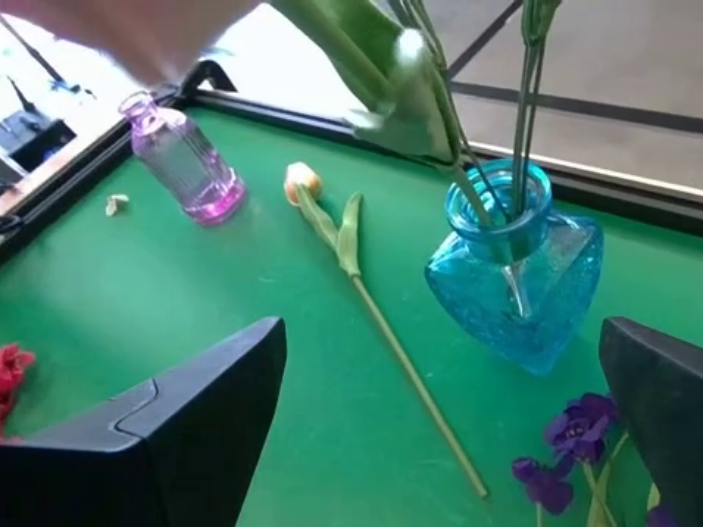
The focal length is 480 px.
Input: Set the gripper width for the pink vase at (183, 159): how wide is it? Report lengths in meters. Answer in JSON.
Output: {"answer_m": 0.060}
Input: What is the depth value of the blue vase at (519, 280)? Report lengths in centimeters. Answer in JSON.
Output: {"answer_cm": 21.0}
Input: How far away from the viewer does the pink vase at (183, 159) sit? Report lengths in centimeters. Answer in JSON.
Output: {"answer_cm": 42.9}
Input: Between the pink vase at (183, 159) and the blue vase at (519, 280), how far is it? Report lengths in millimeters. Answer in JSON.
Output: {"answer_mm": 349}
